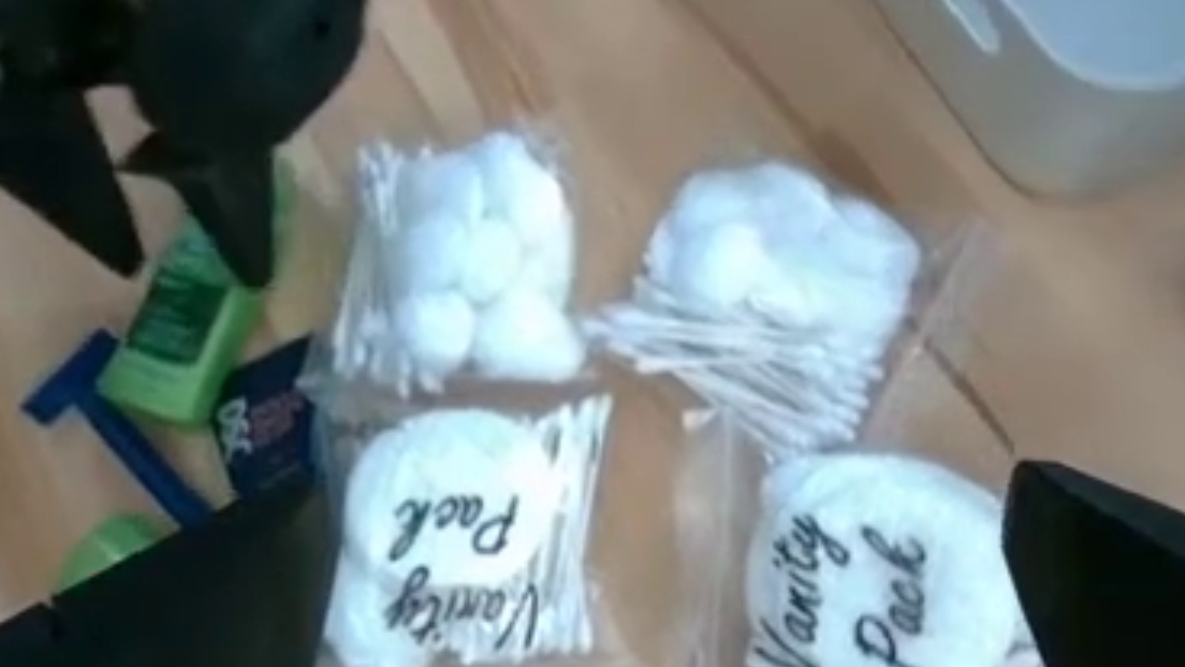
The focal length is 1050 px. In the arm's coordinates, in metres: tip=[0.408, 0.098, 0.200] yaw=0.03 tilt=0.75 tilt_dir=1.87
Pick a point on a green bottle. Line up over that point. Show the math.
Green bottle: at (198, 317)
Where the gripper would land: (810, 650)
Offset right in the image ~ -0.194 m
Offset up in the image ~ 0.110 m
Image right, in the arm's axes = (cos(yaw), sin(yaw)) = (cos(0.03), sin(0.03)) = (1.000, 0.030)
Image up, in the arm's axes = (-sin(yaw), cos(yaw)) = (-0.030, 1.000)
Move = offset right * image right + offset up * image up = -0.194 * (1.000, 0.030) + 0.110 * (-0.030, 1.000) = (-0.197, 0.104) m
Goal = tip + move = (0.408, 0.098) + (-0.197, 0.104) = (0.211, 0.202) m
Length of the move = sqrt((-0.197)**2 + 0.104**2) = 0.223 m
Lined up before the move (within 0.02 m)? 0.223 >= 0.02, so no
